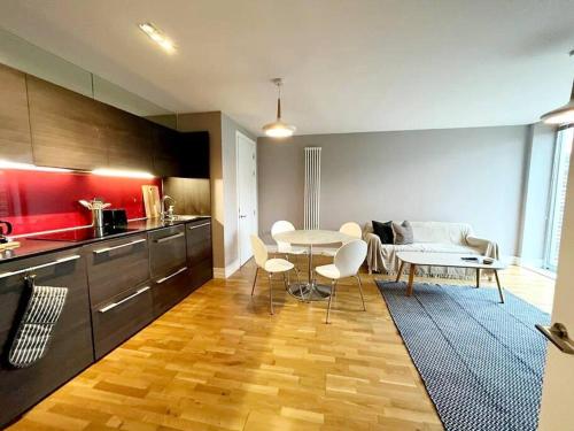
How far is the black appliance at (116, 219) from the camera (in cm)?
249.8
